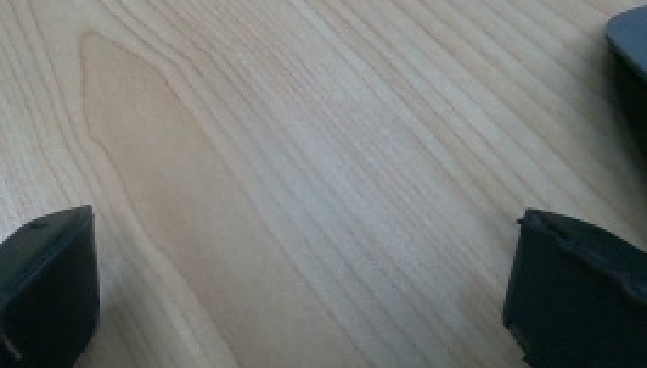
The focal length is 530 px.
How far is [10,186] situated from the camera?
0.110 meters

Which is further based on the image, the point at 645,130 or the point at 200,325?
the point at 645,130

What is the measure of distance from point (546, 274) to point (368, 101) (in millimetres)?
64

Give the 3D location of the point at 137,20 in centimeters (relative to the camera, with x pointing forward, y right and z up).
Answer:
(13.9, -5.0, 4.4)

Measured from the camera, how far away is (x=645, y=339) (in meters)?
0.068

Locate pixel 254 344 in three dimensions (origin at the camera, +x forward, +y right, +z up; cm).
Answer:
(10.0, -1.3, -3.1)

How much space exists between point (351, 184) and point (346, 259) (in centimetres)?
1.9

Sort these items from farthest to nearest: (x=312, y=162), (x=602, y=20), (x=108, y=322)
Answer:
(x=602, y=20)
(x=312, y=162)
(x=108, y=322)

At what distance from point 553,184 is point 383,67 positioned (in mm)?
49

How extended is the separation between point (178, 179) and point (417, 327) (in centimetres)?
6.0

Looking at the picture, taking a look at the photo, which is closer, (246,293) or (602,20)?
(246,293)

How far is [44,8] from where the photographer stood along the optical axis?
0.452 ft

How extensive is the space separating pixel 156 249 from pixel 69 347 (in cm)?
3.4

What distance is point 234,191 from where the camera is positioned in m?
0.117

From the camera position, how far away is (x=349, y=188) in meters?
0.121

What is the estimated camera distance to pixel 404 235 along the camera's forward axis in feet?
0.382

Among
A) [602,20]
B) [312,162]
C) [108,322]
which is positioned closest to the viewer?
[108,322]

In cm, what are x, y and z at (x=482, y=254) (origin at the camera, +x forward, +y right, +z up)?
(11.6, 3.3, -1.5)

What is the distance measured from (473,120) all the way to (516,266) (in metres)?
0.052

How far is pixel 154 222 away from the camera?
110 mm

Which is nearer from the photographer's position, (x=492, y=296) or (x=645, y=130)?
(x=492, y=296)

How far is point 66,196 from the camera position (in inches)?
4.36

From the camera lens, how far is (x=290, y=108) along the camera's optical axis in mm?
130
